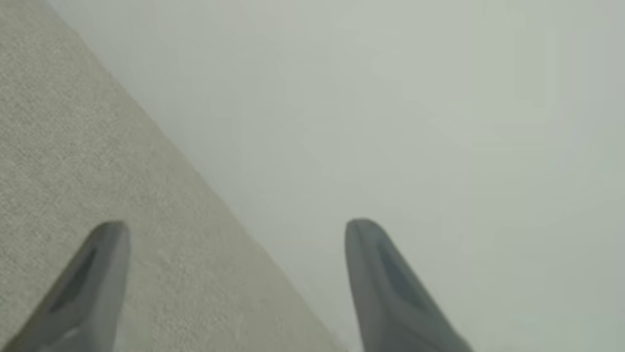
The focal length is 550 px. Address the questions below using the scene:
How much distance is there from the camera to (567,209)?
2.388ft

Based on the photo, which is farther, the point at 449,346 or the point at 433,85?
the point at 433,85

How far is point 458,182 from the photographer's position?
700mm

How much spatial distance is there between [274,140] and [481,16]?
26.3cm

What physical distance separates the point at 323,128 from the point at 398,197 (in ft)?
0.453

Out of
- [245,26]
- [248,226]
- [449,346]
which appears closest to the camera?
[449,346]

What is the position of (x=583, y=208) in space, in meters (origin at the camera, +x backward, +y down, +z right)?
(-0.729, 0.042, 0.343)

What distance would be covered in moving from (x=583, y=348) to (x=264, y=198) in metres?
0.552

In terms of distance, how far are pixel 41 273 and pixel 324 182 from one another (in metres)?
0.475

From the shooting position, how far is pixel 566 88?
25.43 inches

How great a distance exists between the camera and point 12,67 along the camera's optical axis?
11.79 inches

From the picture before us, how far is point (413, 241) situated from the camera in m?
0.743

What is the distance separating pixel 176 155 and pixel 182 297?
0.144m

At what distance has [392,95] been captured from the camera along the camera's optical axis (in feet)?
2.094

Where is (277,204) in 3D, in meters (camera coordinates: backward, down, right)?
(-0.706, 0.037, -0.046)

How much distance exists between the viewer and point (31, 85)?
1.008 ft

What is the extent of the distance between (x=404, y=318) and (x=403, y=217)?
0.653 metres

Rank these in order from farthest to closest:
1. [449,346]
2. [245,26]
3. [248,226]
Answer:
[248,226], [245,26], [449,346]

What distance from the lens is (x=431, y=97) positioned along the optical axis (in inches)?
25.29

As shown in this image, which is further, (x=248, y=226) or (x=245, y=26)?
(x=248, y=226)

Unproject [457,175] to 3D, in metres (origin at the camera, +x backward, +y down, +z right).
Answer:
(-0.695, 0.000, 0.176)

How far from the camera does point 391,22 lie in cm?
59.7

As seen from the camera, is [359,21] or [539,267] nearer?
[359,21]
